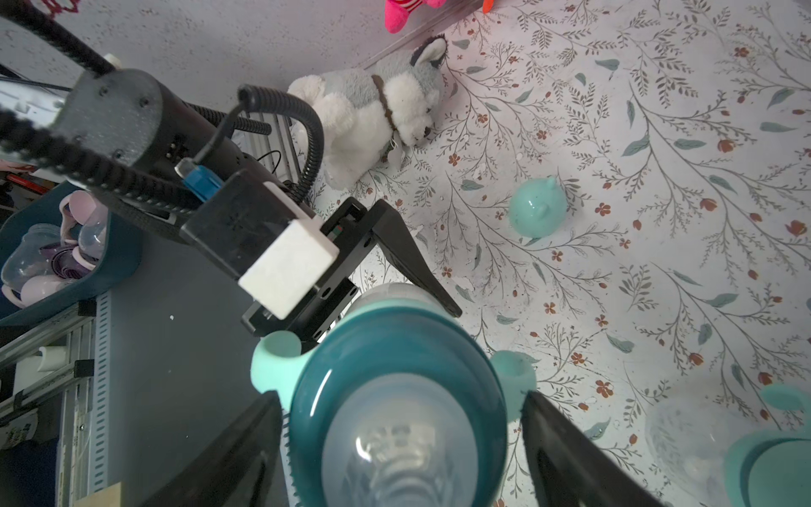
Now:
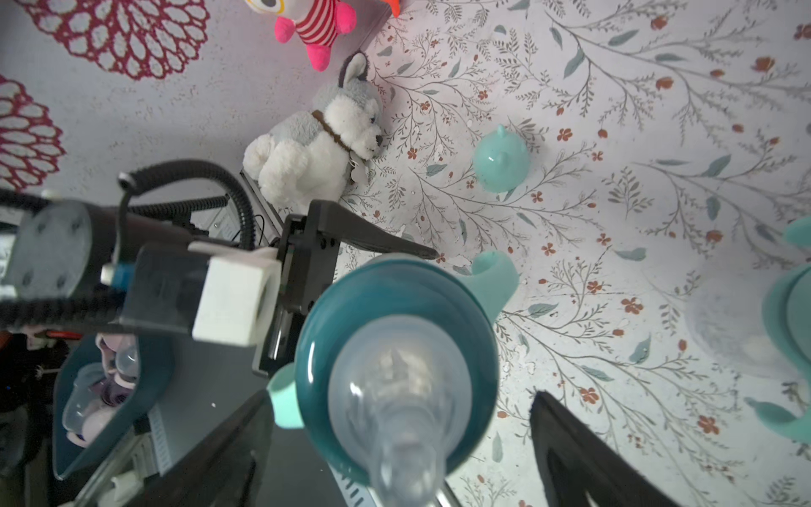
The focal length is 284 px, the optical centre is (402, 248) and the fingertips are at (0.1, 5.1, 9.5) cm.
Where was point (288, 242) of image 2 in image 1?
[338, 222]
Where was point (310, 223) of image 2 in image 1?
[368, 220]
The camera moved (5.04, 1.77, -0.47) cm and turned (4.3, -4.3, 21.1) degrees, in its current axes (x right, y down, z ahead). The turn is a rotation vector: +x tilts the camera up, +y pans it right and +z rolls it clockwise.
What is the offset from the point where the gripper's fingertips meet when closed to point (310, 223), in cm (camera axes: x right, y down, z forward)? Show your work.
Match in image 1: (368, 220)
Lens distortion: small
Without the rotation = (368, 220) rotated by (-4.3, 4.3, -21.1) degrees = (385, 251)
Shift in x = 385 - 310 = 75 px
Pixels from centre = 385 - 402 = -17 px
Depth = (focal length * move right - pixels from centre * move ahead) / shift = (284 * 5.04 - (-17) * (-0.47)) / 75 = (1431.36 - 7.99) / 75 = 1423.37 / 75 = 19.0 cm
Right of the camera ≈ -6.1 cm
Down from the camera ≈ -1.5 cm
From the fingertips = (right, down, depth) - fingertips = (-6.1, -1.5, 19.0) - (0.1, 5.1, 9.5) = (-6.2, -6.6, 9.5) cm
Between the fingers? no
